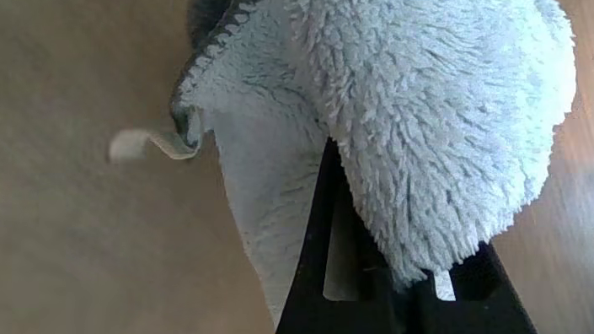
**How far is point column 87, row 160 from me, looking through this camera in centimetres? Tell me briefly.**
Depth: 23.2 cm.

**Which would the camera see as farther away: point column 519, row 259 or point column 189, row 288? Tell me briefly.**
Point column 519, row 259 lies farther out.

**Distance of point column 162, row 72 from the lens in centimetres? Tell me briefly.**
23.6 cm, roughly.

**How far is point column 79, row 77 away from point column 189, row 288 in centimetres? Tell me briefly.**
approx 11.2 cm

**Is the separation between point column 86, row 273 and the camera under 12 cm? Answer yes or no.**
no

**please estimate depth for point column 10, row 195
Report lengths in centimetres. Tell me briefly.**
Maybe 22.0 cm.

